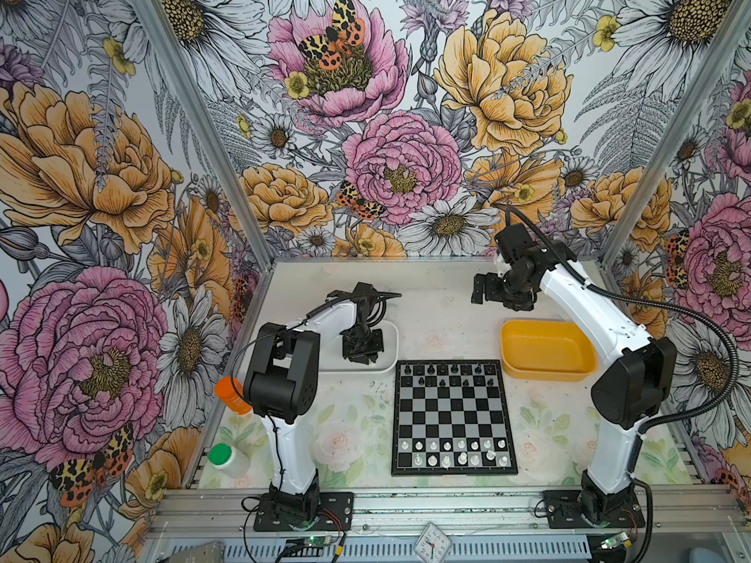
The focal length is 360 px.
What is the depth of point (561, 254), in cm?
61.6
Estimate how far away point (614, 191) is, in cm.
109.2
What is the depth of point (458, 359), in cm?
99.5
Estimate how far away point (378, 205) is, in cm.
112.0
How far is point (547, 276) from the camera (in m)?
0.598
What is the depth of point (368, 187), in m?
1.076
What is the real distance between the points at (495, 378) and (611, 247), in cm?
66.5
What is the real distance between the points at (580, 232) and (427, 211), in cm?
53.1
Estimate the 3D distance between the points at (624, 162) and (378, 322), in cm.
83.2
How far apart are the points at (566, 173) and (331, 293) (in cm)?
76.6
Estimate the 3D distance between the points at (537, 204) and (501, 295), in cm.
48.7
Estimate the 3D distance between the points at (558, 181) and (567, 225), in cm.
18.6
